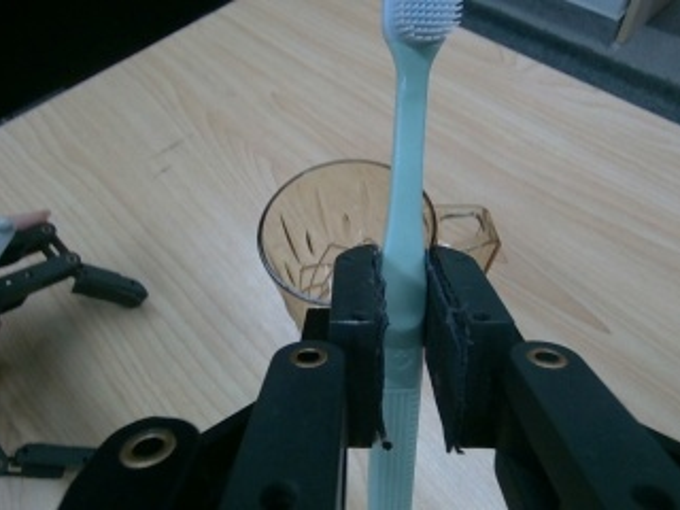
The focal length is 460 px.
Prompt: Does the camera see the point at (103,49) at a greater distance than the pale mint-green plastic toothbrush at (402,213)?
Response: Yes.

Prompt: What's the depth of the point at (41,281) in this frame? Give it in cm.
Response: 26.6

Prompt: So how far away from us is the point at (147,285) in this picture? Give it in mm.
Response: 315

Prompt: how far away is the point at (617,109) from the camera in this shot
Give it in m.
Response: 0.354

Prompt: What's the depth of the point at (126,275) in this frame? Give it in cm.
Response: 32.3

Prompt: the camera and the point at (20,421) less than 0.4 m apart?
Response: Yes.

